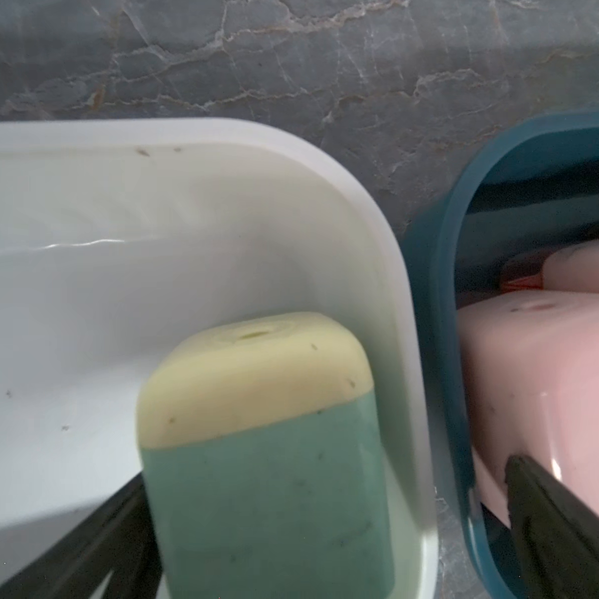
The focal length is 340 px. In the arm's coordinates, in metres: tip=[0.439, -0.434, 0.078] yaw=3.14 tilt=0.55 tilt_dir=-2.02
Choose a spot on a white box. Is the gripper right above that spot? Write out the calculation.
White box: pixel (112, 232)
Going straight down, the gripper lands at: (336, 479)
Gap right in the image ≈ -0.076 m
Gap up in the image ≈ 0.073 m
Image right, in the arm's axes = (cos(yaw), sin(yaw)) = (cos(3.14), sin(3.14)) = (-1.000, 0.002)
Image up, in the arm's axes = (-sin(yaw), cos(yaw)) = (-0.002, -1.000)
Move = gap right × image right + gap up × image up = -0.076 × (-1.000, 0.002) + 0.073 × (-0.002, -1.000) = (0.076, -0.073) m
Goal = tip + move = (0.439, -0.434) + (0.076, -0.073) = (0.515, -0.507) m
Distance to move = √(0.076² + (-0.073)²) = 0.105 m
Lined up (within 0.02 m)? 0.105 ≥ 0.02, so no
